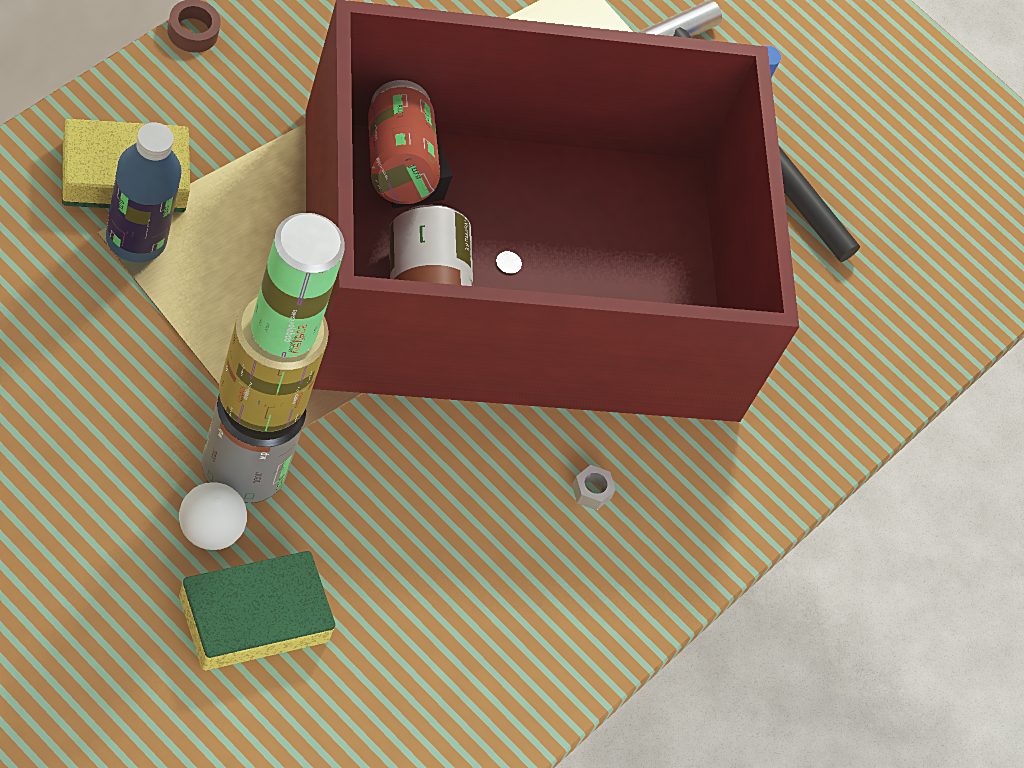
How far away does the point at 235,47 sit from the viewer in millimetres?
2461

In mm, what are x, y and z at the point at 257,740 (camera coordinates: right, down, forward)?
(-207, 290, 2119)

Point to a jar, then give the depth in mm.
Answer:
(403, 143), 2273 mm

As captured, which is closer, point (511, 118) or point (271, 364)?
point (271, 364)

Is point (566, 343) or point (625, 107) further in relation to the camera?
point (625, 107)

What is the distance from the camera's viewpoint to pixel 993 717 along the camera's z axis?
10.160ft

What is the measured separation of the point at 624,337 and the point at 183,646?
1.501ft

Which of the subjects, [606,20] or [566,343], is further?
[606,20]

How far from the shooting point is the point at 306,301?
1969 millimetres

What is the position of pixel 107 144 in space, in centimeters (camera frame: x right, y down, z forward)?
(-36.2, -21.4, 232.8)

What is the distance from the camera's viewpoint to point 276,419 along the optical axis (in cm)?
211.3

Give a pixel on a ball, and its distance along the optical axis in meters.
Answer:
(213, 516), 2.150 meters

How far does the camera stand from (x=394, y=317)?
86.33 inches

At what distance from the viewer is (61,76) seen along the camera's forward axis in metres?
2.933

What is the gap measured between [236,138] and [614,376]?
426 mm

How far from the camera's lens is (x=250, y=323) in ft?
6.733

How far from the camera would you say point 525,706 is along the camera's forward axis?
218.8 cm

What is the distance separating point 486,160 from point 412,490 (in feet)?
1.190

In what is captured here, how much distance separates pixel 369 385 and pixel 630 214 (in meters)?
0.335
